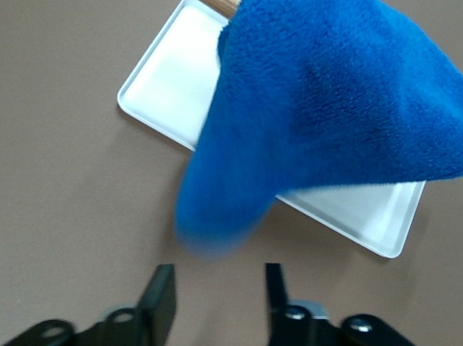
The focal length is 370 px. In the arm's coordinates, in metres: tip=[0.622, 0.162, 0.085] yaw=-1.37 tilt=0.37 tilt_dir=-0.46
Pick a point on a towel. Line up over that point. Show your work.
Towel: at (335, 95)
Going straight down, the gripper lands at: (197, 262)
Error right in the image ≈ 0.040 m
Error up in the image ≈ 0.076 m
Image right, in the arm's axes = (cos(yaw), sin(yaw)) = (cos(-1.37), sin(-1.37)) = (0.199, -0.980)
Image up, in the arm's axes = (-sin(yaw), cos(yaw)) = (0.980, 0.199)
Move = error right × image right + error up × image up = 0.040 × (0.199, -0.980) + 0.076 × (0.980, 0.199) = (0.082, -0.024) m
New position = tip + move = (0.622, 0.162) + (0.082, -0.024) = (0.704, 0.138) m
Distance to move = √(0.082² + (-0.024)²) = 0.085 m
Lined up already (within 0.02 m)? 0.085 ≥ 0.02, so no
